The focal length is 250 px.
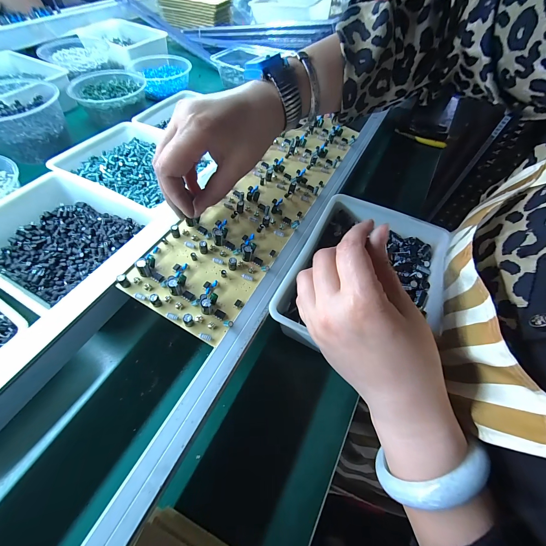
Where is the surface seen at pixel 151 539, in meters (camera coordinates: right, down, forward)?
(-0.083, 0.182, 0.172)

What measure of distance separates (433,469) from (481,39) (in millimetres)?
346

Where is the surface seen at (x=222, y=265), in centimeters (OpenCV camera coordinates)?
(-5.2, -0.8, 25.5)

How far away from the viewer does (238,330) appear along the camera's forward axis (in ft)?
0.735

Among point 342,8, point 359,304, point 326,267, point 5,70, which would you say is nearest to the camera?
point 359,304

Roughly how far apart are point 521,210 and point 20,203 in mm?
529

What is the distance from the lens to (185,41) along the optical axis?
0.688m

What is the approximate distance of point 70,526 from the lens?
0.198 meters

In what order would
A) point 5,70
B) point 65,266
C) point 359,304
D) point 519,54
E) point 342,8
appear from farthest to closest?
point 342,8
point 5,70
point 65,266
point 519,54
point 359,304

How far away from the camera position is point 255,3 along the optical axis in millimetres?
680

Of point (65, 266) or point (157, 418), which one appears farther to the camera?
point (65, 266)

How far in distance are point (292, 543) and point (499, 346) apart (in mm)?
209

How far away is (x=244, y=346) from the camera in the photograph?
0.219 metres

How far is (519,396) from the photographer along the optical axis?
14.9cm

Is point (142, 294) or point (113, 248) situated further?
point (113, 248)

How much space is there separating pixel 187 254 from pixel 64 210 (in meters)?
0.235

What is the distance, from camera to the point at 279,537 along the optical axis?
7.69 inches

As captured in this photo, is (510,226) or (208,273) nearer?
(510,226)

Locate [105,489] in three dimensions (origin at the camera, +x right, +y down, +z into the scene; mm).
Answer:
(-139, 179, 208)

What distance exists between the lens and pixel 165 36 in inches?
26.45

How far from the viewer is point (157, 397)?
0.249m

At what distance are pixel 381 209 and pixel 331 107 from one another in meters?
0.132

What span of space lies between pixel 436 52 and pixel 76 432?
1.667ft
